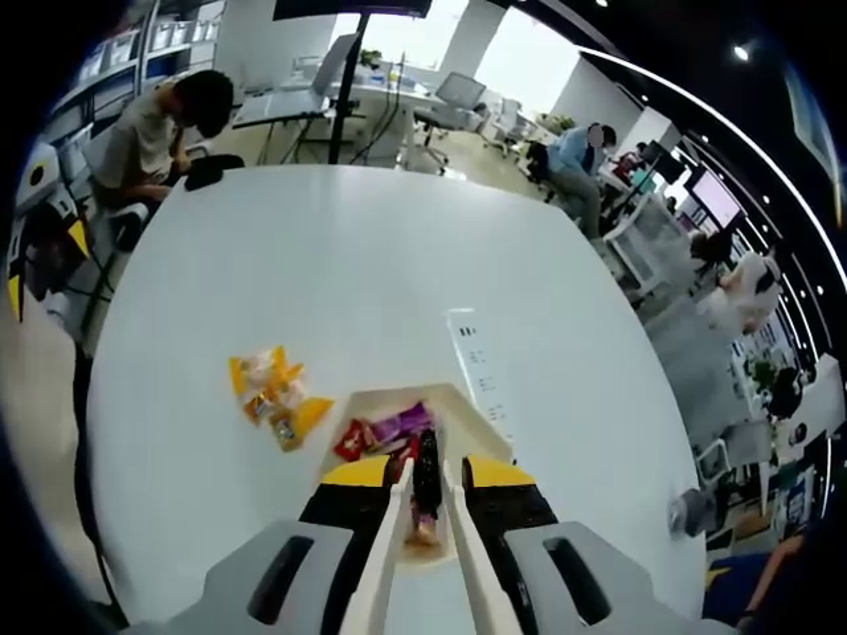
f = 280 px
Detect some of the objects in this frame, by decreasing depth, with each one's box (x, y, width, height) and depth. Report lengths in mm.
1. white office chair: [486, 98, 38, 59], 3178 mm
2. green potted plant: [536, 114, 40, 22], 2755 mm
3. white office chair: [414, 73, 72, 103], 1986 mm
4. white power strip: [446, 308, 67, 135], 379 mm
5. purple candy wrapper: [369, 402, 64, 44], 291 mm
6. red candy wrapper: [334, 419, 31, 43], 253 mm

